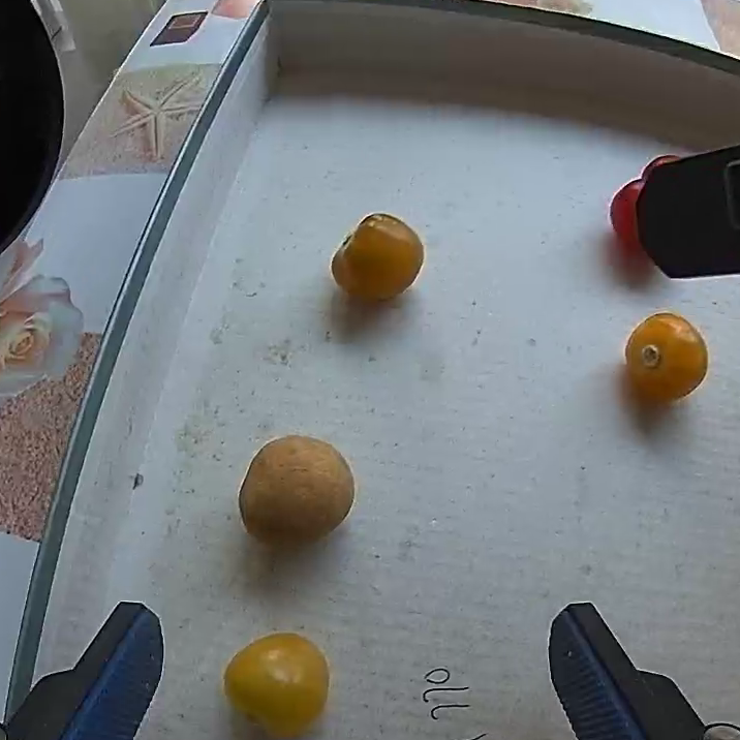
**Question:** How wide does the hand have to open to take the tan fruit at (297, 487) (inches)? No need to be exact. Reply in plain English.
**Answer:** The real width of the tan fruit at (297, 487) is roughly 1 inch.

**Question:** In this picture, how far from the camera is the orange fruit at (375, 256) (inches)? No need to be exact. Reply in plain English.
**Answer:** The distance from the camera to the orange fruit at (375, 256) comes out to 6 inches.

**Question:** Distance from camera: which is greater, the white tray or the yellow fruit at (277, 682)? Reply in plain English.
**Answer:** Given the white tray and the yellow fruit at (277, 682), the farther one from the lens is the white tray.

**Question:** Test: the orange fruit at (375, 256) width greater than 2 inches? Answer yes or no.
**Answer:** No

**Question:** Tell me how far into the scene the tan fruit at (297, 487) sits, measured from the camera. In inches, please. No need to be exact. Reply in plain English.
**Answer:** Relative to the camera, the tan fruit at (297, 487) sits at a depth of 5 inches.

